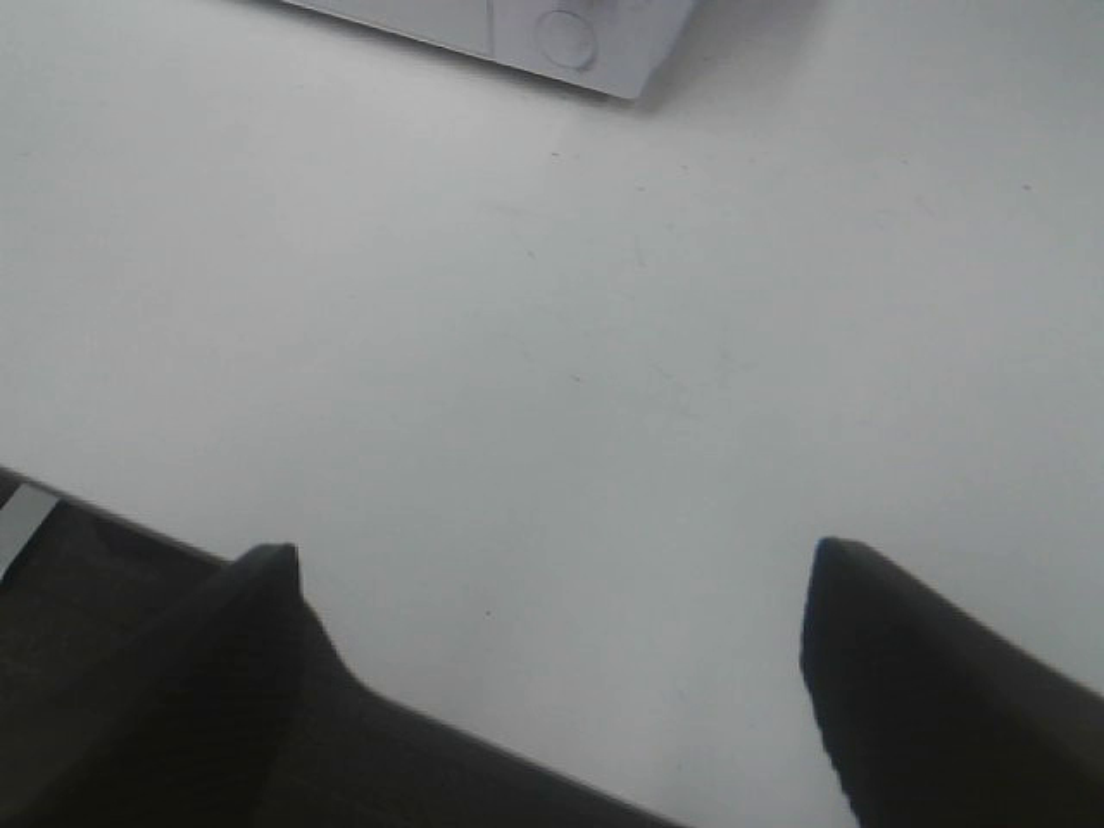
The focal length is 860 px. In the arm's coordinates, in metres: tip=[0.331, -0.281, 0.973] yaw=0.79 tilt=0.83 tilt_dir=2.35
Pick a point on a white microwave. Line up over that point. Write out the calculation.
White microwave: at (595, 43)
Where the gripper would land: (529, 735)
Offset right in the image ≈ 0.036 m
Offset up in the image ≈ 0.349 m
Image right, in the arm's axes = (cos(yaw), sin(yaw)) = (cos(0.79), sin(0.79)) = (0.704, 0.710)
Image up, in the arm's axes = (-sin(yaw), cos(yaw)) = (-0.710, 0.704)
Move = offset right × image right + offset up × image up = 0.036 × (0.704, 0.710) + 0.349 × (-0.710, 0.704) = (-0.222, 0.271) m
Target = tip + move = (0.331, -0.281) + (-0.222, 0.271) = (0.109, -0.010) m
Distance to move = √((-0.222)² + 0.271²) = 0.350 m
Lined up already (within 0.02 m)? 0.350 ≥ 0.02, so no
